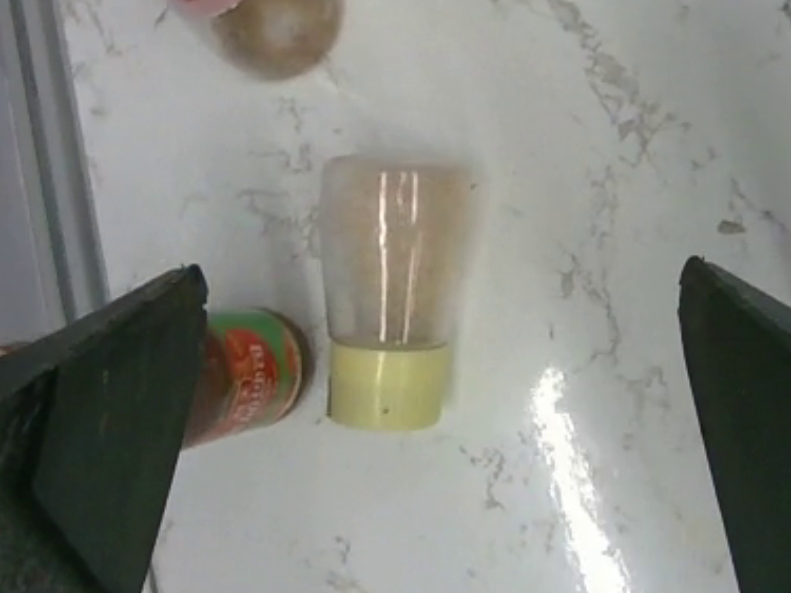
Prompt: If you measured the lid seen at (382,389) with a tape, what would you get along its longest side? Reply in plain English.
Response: Lengthwise, the lid seen at (382,389) comes in at around 0.047 m.

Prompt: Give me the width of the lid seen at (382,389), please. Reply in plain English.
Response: In reality, the lid seen at (382,389) is 0.031 m wide.

